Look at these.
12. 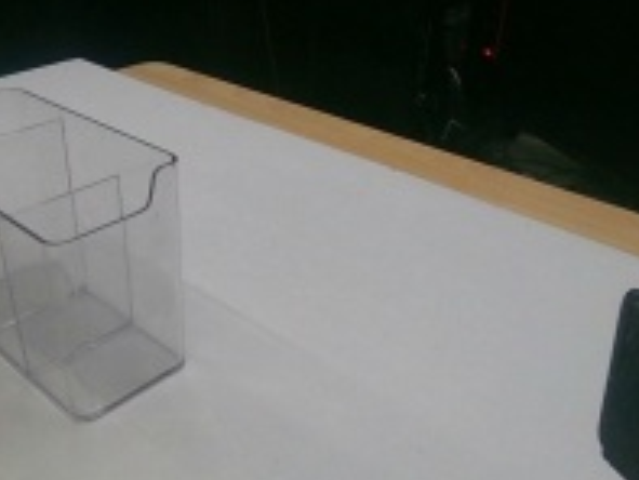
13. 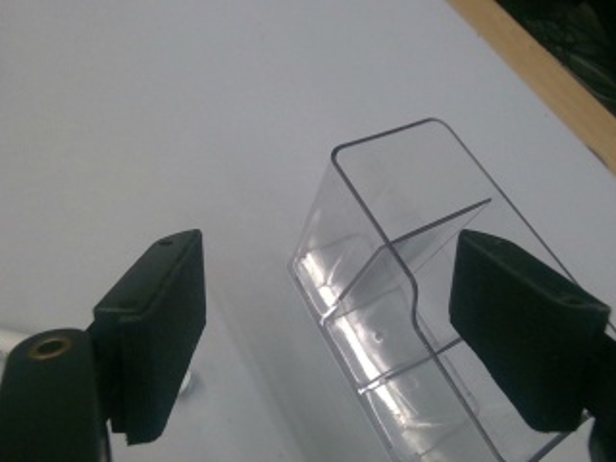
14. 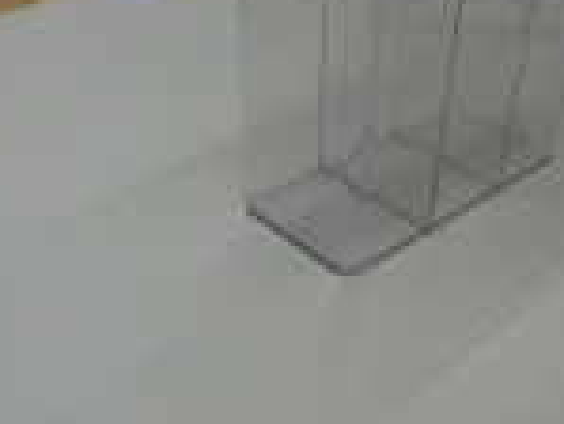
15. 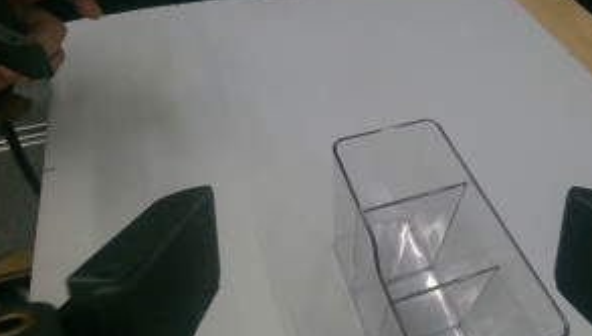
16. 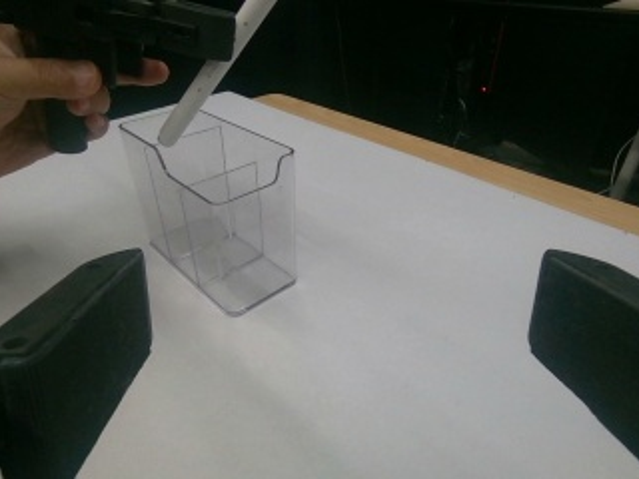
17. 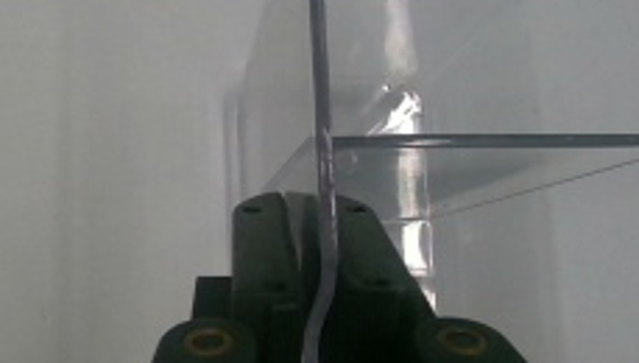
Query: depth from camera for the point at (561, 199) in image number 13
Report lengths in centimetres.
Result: 33.0
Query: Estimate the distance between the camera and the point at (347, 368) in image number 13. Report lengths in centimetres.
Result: 22.7
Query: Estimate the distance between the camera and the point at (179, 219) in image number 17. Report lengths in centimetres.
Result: 17.9
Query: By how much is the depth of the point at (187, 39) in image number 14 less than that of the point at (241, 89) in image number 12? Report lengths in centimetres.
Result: 26.9
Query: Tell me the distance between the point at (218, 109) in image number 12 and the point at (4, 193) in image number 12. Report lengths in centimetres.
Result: 38.6
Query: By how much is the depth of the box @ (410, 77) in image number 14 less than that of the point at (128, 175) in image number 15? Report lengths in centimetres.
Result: 9.8
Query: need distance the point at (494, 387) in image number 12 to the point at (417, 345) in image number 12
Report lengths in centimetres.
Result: 4.1
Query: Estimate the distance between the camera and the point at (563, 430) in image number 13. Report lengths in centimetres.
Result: 7.6
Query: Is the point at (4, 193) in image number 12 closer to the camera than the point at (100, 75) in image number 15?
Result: Yes
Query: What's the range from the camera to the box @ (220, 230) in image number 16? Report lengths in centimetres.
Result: 24.4
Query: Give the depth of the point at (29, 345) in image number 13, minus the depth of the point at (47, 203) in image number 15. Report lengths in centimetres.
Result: -27.8
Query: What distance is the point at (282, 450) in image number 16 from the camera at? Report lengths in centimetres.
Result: 21.1
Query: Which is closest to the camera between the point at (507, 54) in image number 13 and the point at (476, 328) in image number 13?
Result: point at (476, 328) in image number 13
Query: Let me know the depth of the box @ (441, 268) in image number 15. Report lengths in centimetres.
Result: 27.8
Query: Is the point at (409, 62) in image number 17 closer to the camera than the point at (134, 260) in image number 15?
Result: No
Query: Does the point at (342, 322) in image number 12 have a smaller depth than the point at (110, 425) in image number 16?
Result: No
